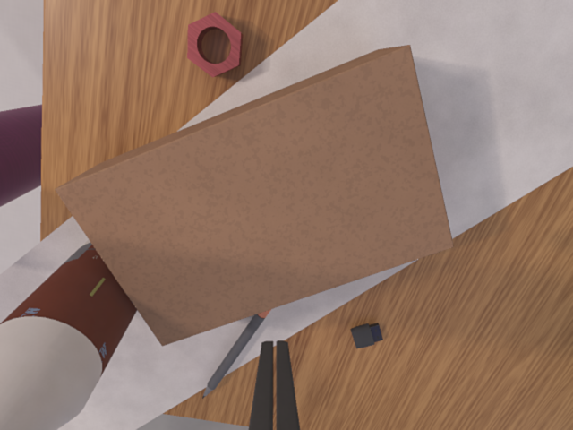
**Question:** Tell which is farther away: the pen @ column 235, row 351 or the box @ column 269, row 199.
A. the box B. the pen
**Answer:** B.

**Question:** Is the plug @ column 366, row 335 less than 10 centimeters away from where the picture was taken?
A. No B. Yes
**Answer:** A.

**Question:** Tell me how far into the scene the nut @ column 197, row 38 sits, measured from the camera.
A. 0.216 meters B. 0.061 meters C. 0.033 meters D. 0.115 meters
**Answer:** A.

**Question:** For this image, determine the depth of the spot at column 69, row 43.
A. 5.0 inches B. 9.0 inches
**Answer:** B.

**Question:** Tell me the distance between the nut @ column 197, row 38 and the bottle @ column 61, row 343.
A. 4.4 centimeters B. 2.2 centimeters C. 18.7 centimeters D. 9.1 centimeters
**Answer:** C.

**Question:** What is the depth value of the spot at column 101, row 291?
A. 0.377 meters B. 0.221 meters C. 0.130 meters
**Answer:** B.

